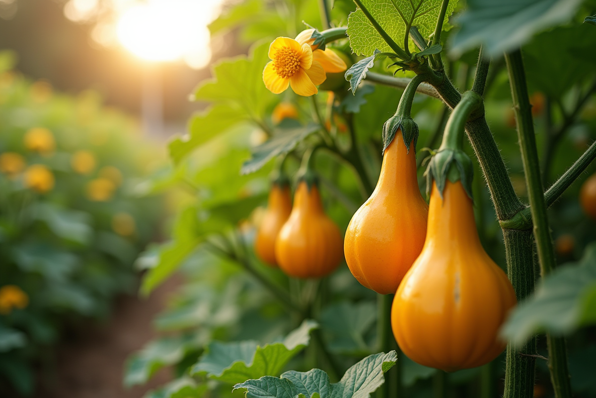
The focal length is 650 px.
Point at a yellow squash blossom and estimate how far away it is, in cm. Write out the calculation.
Position in the image: (292, 68)
Edge pixels: (268, 50), (318, 90)
Size in pixels = sqrt((318 - 268)^2 + (90 - 50)^2) = 64 px
True size: about 4.9 cm
Distance from the camera = focal length * true size / size in pixels = 650 * 4.9 / 64 = 49.8 cm
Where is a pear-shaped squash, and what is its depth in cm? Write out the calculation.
Position in the image: (452, 291)
Edge pixels: (450, 370), (457, 182)
Size in pixels = sqrt((457 - 450)^2 + (370 - 182)^2) = 188 px
True size: about 11.8 cm
Distance from the camera = focal length * true size / size in pixels = 650 * 11.8 / 188 = 40.8 cm
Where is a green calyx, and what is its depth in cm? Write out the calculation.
Position in the image: (453, 147)
Edge pixels: (441, 196), (471, 91)
Size in pixels = sqrt((471 - 441)^2 + (196 - 91)^2) = 109 px
True size: about 7.0 cm
Distance from the camera = focal length * true size / size in pixels = 650 * 7.0 / 109 = 41.7 cm
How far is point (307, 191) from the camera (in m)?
0.742
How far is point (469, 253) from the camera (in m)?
0.417
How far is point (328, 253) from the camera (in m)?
0.723
